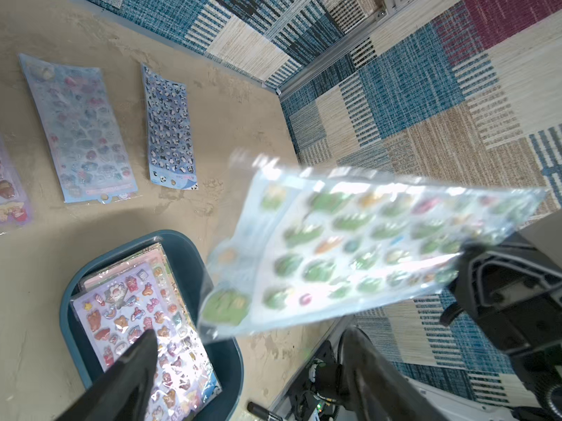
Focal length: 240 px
The sideways and vertical offset from the gripper's axis to the green sticker sheet at <364, 247> is 6.4 cm right and 0.7 cm up.
The approach-axis offset between the TCP and the green sticker sheet at <364, 247> is 4.7 cm.
